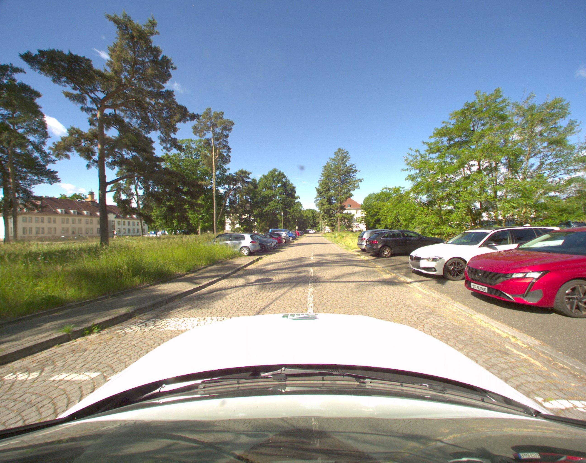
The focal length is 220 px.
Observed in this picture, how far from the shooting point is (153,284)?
6469 millimetres

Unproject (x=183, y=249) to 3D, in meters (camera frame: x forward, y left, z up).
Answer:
(8.97, 4.39, -0.70)

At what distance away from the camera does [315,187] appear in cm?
7914

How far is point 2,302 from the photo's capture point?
4297 millimetres

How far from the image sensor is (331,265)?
9.54 meters

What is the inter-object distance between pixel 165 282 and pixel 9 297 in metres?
3.02

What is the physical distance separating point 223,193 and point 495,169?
216 feet

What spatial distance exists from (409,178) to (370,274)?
12.3m

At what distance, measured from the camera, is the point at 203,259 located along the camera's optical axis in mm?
9787

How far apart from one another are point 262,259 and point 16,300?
9.18 m

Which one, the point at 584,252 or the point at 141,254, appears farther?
the point at 141,254

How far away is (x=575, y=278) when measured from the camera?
3543 mm

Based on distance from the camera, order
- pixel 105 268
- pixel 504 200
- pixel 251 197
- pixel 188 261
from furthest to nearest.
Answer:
1. pixel 251 197
2. pixel 504 200
3. pixel 188 261
4. pixel 105 268

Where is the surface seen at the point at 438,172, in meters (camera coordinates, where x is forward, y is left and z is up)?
(14.89, -9.98, 3.96)

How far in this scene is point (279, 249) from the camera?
1963 centimetres

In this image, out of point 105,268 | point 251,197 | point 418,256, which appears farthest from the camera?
point 251,197

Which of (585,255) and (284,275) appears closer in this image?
(585,255)

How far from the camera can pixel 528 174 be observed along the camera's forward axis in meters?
14.6

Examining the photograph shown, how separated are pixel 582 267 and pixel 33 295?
398 inches

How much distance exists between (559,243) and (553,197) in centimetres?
1380

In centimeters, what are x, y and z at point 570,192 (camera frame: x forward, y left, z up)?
(1515, -1959, 269)

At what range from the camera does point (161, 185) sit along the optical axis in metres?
16.6

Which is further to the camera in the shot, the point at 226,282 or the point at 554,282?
the point at 226,282
